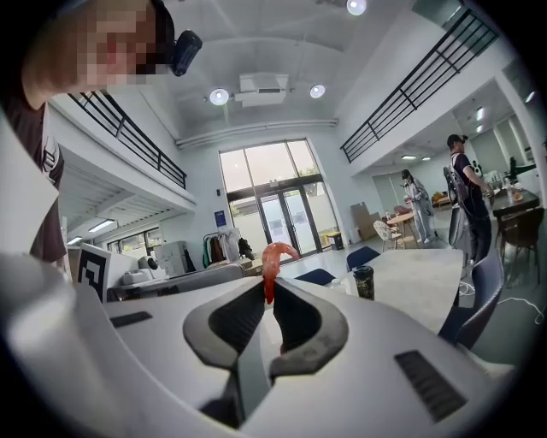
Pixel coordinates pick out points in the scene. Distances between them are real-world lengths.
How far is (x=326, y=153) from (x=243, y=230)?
428.5cm

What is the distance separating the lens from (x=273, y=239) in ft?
13.729

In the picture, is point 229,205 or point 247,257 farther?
point 229,205

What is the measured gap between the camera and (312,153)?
478.2 centimetres

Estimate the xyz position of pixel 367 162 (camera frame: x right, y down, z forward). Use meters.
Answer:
(3.275, -1.861, 3.652)

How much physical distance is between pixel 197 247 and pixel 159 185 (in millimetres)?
2155

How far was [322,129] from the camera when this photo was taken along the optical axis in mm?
4804

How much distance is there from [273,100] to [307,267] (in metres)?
5.289

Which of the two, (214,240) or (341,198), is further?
(341,198)

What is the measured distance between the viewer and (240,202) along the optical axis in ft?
13.846

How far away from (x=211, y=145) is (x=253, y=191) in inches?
93.35

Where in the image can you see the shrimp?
[274, 262]

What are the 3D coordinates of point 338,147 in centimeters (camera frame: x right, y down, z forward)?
(280.7, -290.8, 473.8)

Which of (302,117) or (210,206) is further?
(302,117)

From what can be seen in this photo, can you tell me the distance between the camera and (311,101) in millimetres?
4240

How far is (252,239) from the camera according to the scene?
408.9cm

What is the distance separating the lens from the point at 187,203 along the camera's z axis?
3.296m

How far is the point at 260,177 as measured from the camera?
439.4cm
